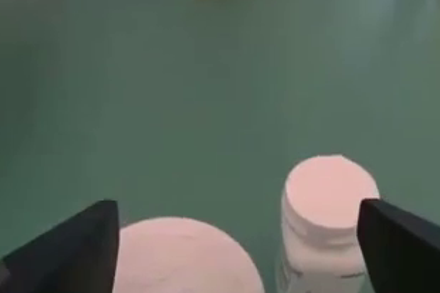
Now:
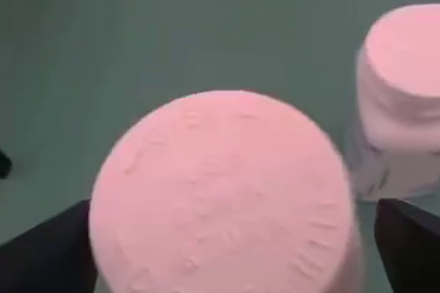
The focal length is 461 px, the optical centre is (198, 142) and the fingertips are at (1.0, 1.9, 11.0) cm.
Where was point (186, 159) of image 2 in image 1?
[138, 269]
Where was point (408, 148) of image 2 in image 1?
[321, 271]
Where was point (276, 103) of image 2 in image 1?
[210, 228]
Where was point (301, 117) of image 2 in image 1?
[225, 239]
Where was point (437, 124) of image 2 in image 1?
[342, 252]
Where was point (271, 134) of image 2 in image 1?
[203, 251]
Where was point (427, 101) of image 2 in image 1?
[333, 231]
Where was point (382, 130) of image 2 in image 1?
[300, 255]
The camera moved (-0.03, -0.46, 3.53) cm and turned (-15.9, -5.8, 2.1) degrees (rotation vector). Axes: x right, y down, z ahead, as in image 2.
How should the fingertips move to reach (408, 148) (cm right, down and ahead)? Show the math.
Match in image 1: (321, 271)
Lens distortion: small
With the camera's turn undone = (321, 271) rotated by (15.9, 5.8, -2.1) degrees = (370, 136)
Disparity in x = 370 − 408 = -38 px
Pixels from centre = 370 − 198 = 172 px
Depth = (focal length × move right − pixels from centre × move ahead) ÷ disparity = (461 × (-0.03) − 172 × 3.53) ÷ (-38) = (-13.83 − 607.16) ÷ (-38) = -620.99 ÷ (-38) = 16.3 cm
Right of the camera = (x − centre x) × depth ÷ focal length = (408 − 198) × 16.3 ÷ 461 = 7.4 cm
Down from the camera = (y − centre y) × depth ÷ focal length = (148 − 142) × 16.3 ÷ 461 = 0.2 cm
From the fingertips = (right, down, depth) − fingertips = (7.4, 0.2, 16.3) − (1.0, 1.9, 11.0) = (6.4, -1.7, 5.3) cm
If I closed now, would that point be between the fingertips? no
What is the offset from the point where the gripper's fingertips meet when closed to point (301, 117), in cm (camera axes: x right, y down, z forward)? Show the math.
Match in image 1: (225, 239)
Lens distortion: small
With the camera's turn undone = (225, 239) rotated by (15.9, 5.8, -2.1) degrees = (273, 108)
Disparity in x = 273 − 301 = -28 px
Pixels from centre = 273 − 198 = 75 px
Depth = (focal length × move right − pixels from centre × move ahead) ÷ disparity = (461 × (-0.03) − 75 × 3.53) ÷ (-28) = (-13.83 − 264.75) ÷ (-28) = -278.58 ÷ (-28) = 9.9 cm
Right of the camera = (x − centre x) × depth ÷ focal length = (301 − 198) × 9.9 ÷ 461 = 2.2 cm
Down from the camera = (y − centre y) × depth ÷ focal length = (117 − 142) × 9.9 ÷ 461 = -0.5 cm
From the fingertips = (right, down, depth) − fingertips = (2.2, -0.5, 9.9) − (1.0, 1.9, 11.0) = (1.2, -2.4, -1.1) cm
If I closed now, would that point be between the fingertips? no
